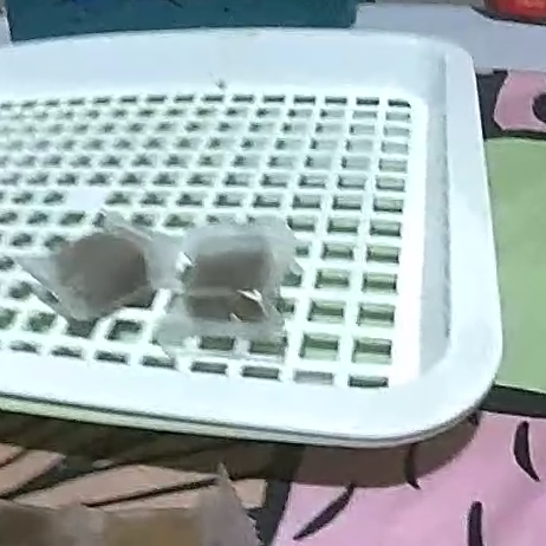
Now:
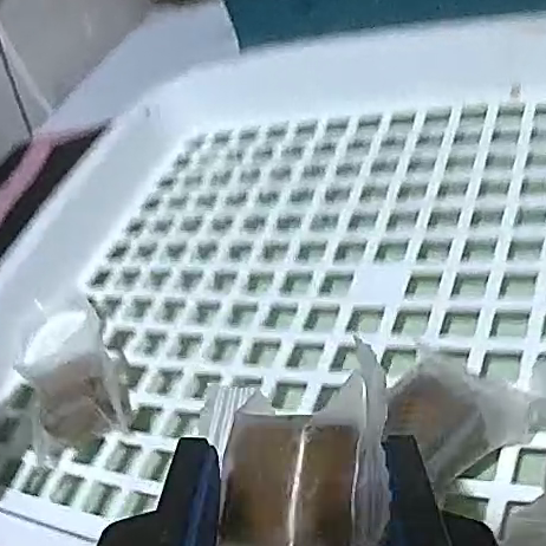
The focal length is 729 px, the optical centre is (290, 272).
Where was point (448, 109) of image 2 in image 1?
[165, 95]
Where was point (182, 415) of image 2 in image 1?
out of view
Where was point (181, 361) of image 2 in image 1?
out of view
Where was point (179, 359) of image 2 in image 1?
out of view
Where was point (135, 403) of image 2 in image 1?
out of view
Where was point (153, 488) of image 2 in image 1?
out of view
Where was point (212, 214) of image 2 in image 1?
out of view
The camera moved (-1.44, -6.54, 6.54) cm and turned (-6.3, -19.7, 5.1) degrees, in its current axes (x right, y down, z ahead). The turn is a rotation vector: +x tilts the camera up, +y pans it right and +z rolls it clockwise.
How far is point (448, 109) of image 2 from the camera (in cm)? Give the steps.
Match in image 1: (165, 95)
Lens distortion: too large to triangulate
Estimated depth ≈ 29.7 cm
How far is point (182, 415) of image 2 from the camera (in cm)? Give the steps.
Match in image 1: out of view, so can't triangulate
Estimated depth ≈ 23.0 cm
